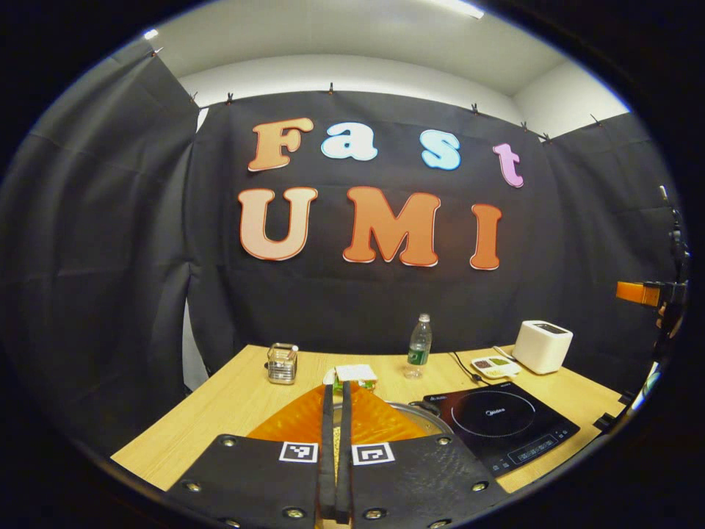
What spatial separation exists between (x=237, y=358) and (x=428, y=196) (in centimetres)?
93.0

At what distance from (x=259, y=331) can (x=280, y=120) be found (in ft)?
3.508

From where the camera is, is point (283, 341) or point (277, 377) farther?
point (283, 341)

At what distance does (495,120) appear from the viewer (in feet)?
2.749

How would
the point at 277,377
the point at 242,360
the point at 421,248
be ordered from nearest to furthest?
the point at 277,377
the point at 242,360
the point at 421,248

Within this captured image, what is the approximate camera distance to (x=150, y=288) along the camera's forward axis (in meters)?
0.608

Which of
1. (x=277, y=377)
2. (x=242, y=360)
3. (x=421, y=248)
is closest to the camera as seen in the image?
(x=277, y=377)

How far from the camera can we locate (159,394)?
538 mm

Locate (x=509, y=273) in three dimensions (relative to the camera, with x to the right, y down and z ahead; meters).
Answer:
(0.664, 0.039, 0.829)

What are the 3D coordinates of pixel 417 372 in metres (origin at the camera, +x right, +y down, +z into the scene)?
(0.190, 0.346, 0.582)

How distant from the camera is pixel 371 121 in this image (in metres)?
0.851

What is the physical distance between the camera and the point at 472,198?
32.74 inches

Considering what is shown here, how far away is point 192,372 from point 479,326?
1254 mm

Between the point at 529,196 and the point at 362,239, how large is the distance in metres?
0.849

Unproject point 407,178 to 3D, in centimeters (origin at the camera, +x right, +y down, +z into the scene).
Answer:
(21.5, -37.4, 83.6)

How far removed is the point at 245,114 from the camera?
2.798 ft

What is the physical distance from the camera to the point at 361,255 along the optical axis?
32.83 inches

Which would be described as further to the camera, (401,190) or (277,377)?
(401,190)

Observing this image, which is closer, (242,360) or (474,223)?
(242,360)

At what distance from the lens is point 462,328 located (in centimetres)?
83.1

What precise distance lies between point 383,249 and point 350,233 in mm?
135

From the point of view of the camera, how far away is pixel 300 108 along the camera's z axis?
2.821 ft

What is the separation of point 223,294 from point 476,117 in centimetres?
155.0
